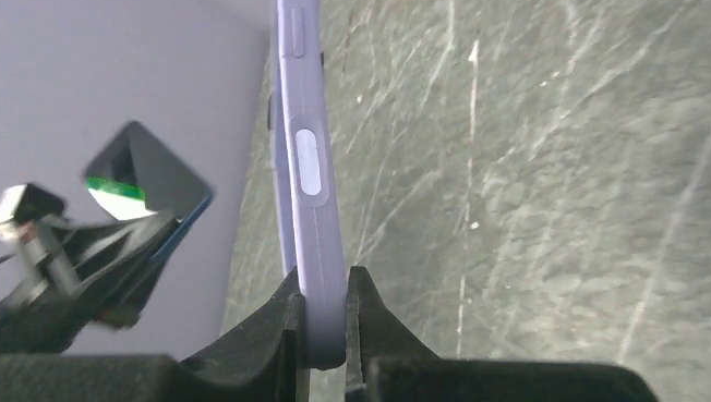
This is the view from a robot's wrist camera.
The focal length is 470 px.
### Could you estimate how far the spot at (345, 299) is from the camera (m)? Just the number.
0.115

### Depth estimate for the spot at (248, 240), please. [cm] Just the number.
75.4

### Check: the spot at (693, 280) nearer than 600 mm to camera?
yep

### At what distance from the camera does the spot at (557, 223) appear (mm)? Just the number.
328

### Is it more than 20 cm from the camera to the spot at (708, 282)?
yep

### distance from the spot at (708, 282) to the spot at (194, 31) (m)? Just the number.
0.849

